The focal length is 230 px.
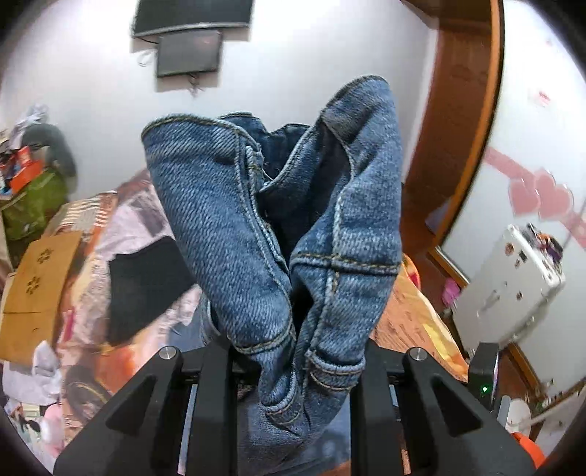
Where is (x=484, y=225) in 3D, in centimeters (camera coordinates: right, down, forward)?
(108.1, -6.3, 93.5)

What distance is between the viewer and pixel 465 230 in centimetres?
107.5

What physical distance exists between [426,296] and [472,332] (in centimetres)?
39.5

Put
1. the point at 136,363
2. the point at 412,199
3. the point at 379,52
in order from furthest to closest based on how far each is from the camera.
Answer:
the point at 412,199, the point at 379,52, the point at 136,363

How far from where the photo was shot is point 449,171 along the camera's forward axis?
1.56 meters

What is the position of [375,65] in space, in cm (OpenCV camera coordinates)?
(66.9, -139.9, 135.7)

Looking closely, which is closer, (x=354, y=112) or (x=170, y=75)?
(x=354, y=112)

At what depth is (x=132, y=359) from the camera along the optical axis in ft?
0.92

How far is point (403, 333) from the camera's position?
39.2cm

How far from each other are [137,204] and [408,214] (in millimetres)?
1973

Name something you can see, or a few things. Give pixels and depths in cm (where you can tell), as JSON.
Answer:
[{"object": "pants", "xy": [278, 234]}, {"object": "black garment", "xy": [146, 286], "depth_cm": 41.0}, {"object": "white appliance", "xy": [509, 281]}]

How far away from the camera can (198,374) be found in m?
0.07

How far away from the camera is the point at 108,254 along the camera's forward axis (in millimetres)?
460

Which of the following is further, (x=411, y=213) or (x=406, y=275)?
(x=411, y=213)

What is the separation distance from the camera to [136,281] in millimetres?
416

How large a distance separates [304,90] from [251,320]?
1679 millimetres

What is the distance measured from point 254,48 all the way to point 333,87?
2.176 ft

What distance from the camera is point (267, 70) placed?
3.871 feet
